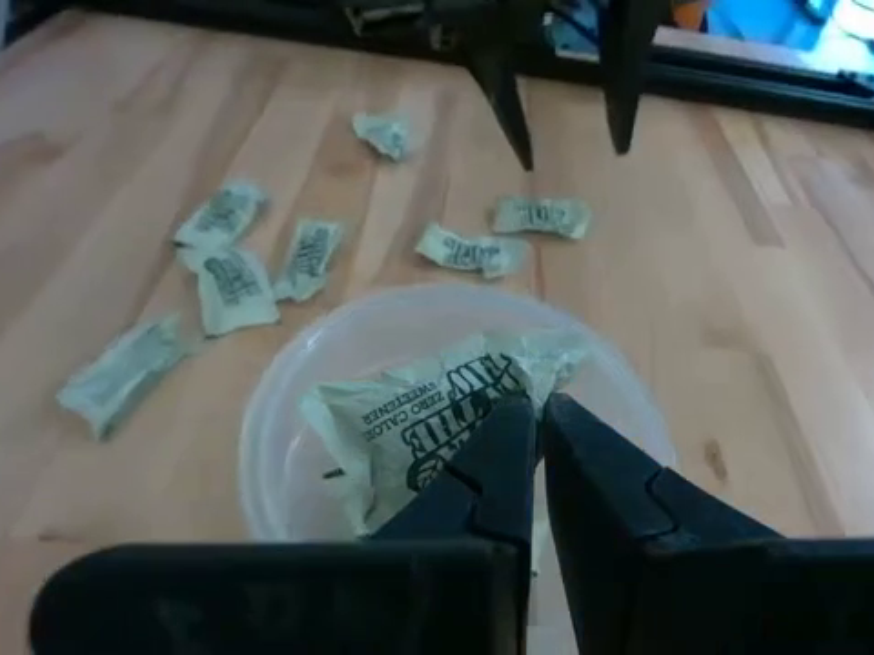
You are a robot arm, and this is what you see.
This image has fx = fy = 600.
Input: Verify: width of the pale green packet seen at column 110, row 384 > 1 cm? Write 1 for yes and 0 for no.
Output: 1
